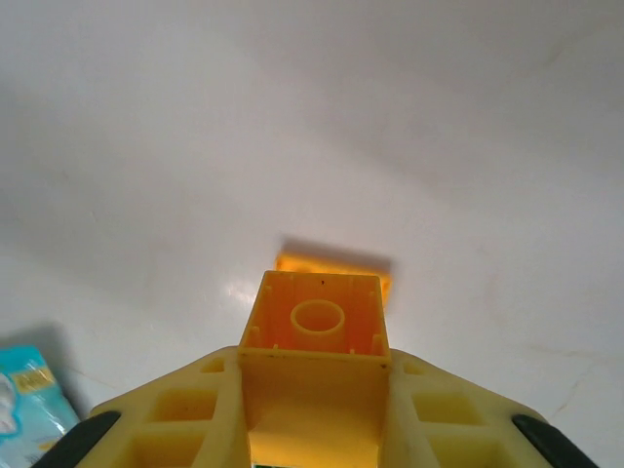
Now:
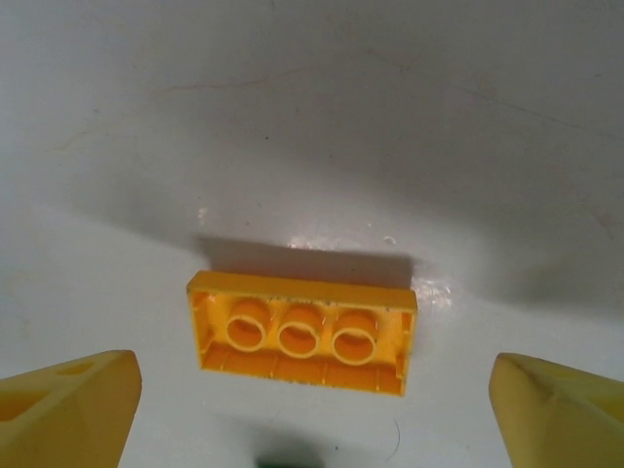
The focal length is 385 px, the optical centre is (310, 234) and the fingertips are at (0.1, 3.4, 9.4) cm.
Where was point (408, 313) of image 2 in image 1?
[386, 283]
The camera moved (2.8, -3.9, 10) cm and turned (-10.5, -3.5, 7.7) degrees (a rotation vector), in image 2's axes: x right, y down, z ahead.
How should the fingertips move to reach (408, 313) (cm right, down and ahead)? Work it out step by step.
Match in image 1: (386, 283)
Lens distortion: small
Without the rotation = (386, 283) rotated by (10.5, 3.5, -7.7) degrees = (412, 200)
Parallax in y = 200 - 313 = -113 px
Pixels from centre = 200 - 234 = -34 px
Depth = (focal length · move down - pixels from centre · move ahead) / parallax = (385 · (-3.9) - (-34) · 10) / (-113) = (-1501.5 - (-340)) / (-113) = -1161.5 / (-113) = 10.3 cm
Right of the camera = (x - centre x) · depth / focal length = (408 - 310) · 10.3 / 385 = 2.6 cm
Down from the camera = (y - centre y) · depth / focal length = (313 - 234) · 10.3 / 385 = 2.1 cm
From the fingertips = (right, down, depth) - fingertips = (2.6, 2.1, 10.3) - (0.1, 3.4, 9.4) = (2.5, -1.3, 0.9) cm
If I closed now, would that point be between the fingertips? maybe
